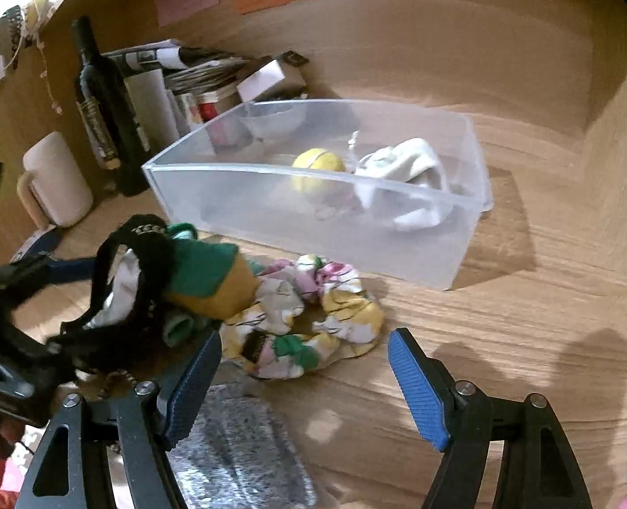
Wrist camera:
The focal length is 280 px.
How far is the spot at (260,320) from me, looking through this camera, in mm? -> 132 mm
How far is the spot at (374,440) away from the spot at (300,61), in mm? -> 432 mm
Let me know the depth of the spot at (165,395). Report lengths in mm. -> 64 mm
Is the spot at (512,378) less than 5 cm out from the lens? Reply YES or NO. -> NO
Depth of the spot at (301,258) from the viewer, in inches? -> 6.7 in
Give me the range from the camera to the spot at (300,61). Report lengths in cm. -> 32.7 cm
